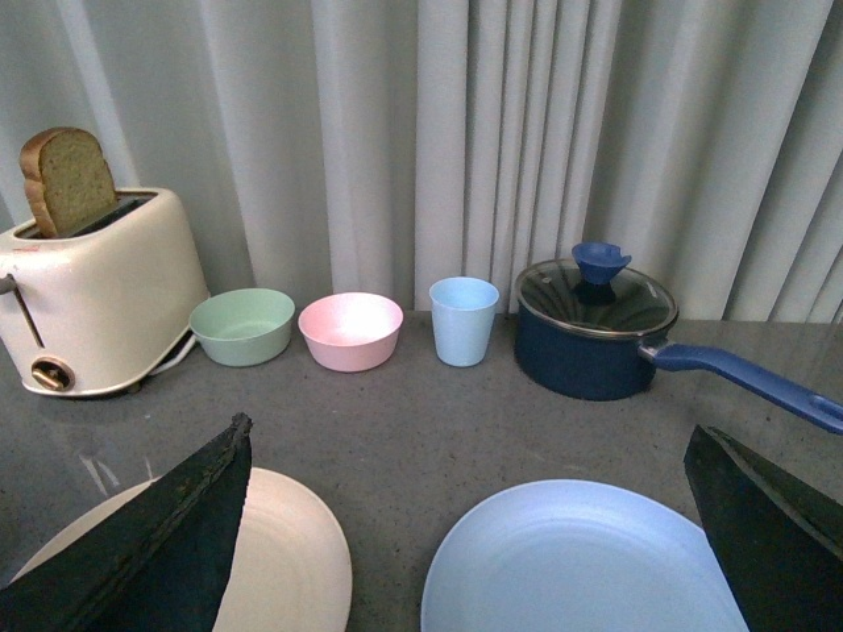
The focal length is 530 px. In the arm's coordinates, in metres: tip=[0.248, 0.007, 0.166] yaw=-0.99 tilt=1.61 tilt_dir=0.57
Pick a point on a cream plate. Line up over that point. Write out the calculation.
Cream plate: pixel (283, 554)
Where the gripper would land: below the picture
Offset right in the picture ≈ -0.111 m
Offset up in the picture ≈ 0.170 m
Picture right, in the arm's axes = (cos(yaw), sin(yaw)) = (cos(-0.99), sin(-0.99)) = (0.549, -0.836)
Picture up, in the arm's axes = (-sin(yaw), cos(yaw)) = (0.836, 0.549)
Move = offset right * picture right + offset up * picture up = -0.111 * (0.549, -0.836) + 0.170 * (0.836, 0.549) = (0.081, 0.186) m
Goal = tip + move = (0.248, 0.007) + (0.081, 0.186) = (0.329, 0.193) m
Distance to move = sqrt(0.081^2 + 0.186^2) = 0.203 m
Lined up before the move (within 0.02 m)? 0.203 >= 0.02, so no
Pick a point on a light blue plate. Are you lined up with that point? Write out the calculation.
Light blue plate: pixel (580, 560)
Where the gripper would land: below the picture
Offset right in the picture ≈ 0.100 m
Offset up in the picture ≈ 0.174 m
Picture right, in the arm's axes = (cos(yaw), sin(yaw)) = (cos(-0.99), sin(-0.99)) = (0.549, -0.836)
Picture up, in the arm's axes = (-sin(yaw), cos(yaw)) = (0.836, 0.549)
Move = offset right * picture right + offset up * picture up = 0.100 * (0.549, -0.836) + 0.174 * (0.836, 0.549) = (0.200, 0.012) m
Goal = tip + move = (0.248, 0.007) + (0.200, 0.012) = (0.448, 0.019) m
Distance to move = sqrt(0.200^2 + 0.012^2) = 0.200 m
Lined up (within 0.02 m)? 0.200 >= 0.02, so no
